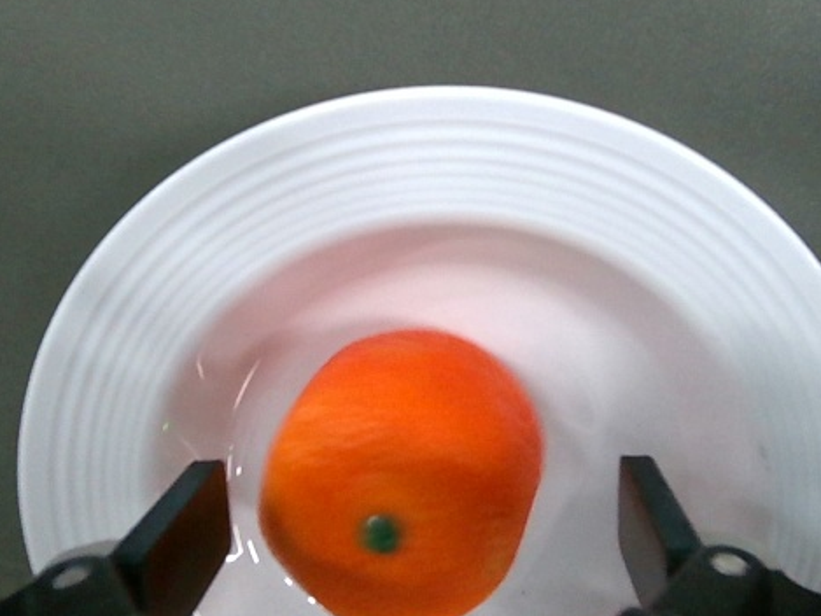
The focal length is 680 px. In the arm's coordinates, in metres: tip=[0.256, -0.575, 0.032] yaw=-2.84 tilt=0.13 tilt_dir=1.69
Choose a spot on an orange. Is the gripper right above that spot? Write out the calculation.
Orange: pixel (403, 466)
Spot straight below the gripper: (426, 503)
Gap right in the image: about -0.002 m
Gap up in the image: about 0.025 m
Image right, in the arm's axes = (cos(yaw), sin(yaw)) = (cos(-2.84), sin(-2.84)) = (-0.955, -0.297)
Image up, in the arm's axes = (-sin(yaw), cos(yaw)) = (0.297, -0.955)
Move = gap right * image right + gap up * image up = -0.002 * (-0.955, -0.297) + 0.025 * (0.297, -0.955) = (0.009, -0.023) m
Goal = tip + move = (0.256, -0.575) + (0.009, -0.023) = (0.265, -0.598) m
Distance to move = sqrt(0.009^2 + (-0.023)^2) = 0.025 m
Lined up (within 0.02 m)? 0.025 >= 0.02, so no
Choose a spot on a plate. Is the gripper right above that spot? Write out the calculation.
Plate: pixel (667, 322)
Spot straight below the gripper: (426, 503)
Gap right in the image: about 0.060 m
Gap up in the image: about 0.040 m
Image right, in the arm's axes = (cos(yaw), sin(yaw)) = (cos(-2.84), sin(-2.84)) = (-0.955, -0.297)
Image up, in the arm's axes = (-sin(yaw), cos(yaw)) = (0.297, -0.955)
Move = gap right * image right + gap up * image up = 0.060 * (-0.955, -0.297) + 0.040 * (0.297, -0.955) = (-0.045, -0.056) m
Goal = tip + move = (0.256, -0.575) + (-0.045, -0.056) = (0.211, -0.631) m
Distance to move = sqrt((-0.045)^2 + (-0.056)^2) = 0.072 m
Lined up (within 0.02 m)? 0.072 >= 0.02, so no
